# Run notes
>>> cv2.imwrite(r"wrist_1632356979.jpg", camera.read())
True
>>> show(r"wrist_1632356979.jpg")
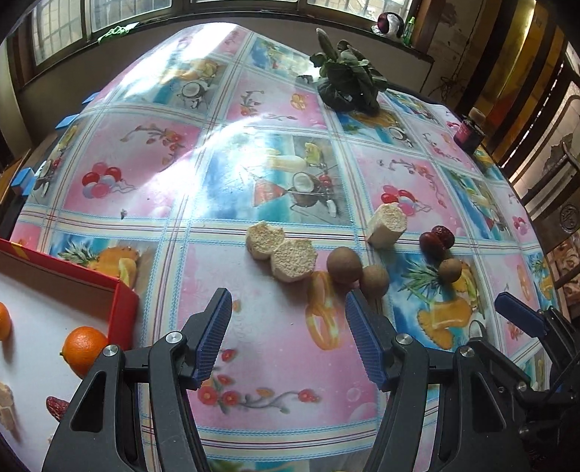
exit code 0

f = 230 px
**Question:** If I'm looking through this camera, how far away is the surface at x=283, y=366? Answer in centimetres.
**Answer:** about 12.2 cm

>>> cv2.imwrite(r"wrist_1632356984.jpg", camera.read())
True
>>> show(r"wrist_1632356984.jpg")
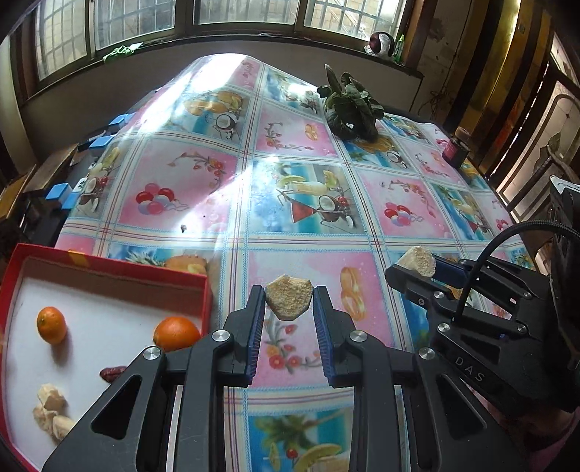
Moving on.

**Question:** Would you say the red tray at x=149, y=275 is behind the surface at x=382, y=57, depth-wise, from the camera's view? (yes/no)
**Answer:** no

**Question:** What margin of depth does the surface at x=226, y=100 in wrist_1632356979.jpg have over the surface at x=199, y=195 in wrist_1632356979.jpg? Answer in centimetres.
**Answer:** about 7.1 cm

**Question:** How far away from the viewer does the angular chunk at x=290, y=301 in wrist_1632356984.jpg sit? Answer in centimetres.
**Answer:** about 11.3 cm

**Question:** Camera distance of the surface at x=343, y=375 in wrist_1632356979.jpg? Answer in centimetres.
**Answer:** about 12.2 cm

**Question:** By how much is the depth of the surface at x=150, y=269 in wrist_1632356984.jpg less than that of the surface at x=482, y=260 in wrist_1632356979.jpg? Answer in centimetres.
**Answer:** 3.7 cm

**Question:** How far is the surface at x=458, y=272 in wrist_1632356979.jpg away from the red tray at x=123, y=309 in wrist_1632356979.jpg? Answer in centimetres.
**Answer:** about 24.7 cm

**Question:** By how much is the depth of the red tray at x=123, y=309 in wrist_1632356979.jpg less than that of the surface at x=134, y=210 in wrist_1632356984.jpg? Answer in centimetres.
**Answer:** 10.6 cm

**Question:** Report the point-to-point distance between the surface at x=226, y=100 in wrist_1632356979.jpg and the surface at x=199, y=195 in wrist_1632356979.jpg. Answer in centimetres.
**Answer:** about 15.6 cm

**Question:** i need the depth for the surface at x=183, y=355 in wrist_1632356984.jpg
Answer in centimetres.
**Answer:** about 6.9 cm

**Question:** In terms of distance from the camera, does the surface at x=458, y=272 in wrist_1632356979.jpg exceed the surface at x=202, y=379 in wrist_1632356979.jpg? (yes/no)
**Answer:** yes

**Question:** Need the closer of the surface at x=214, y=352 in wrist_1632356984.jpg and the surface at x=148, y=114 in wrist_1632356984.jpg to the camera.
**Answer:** the surface at x=214, y=352 in wrist_1632356984.jpg

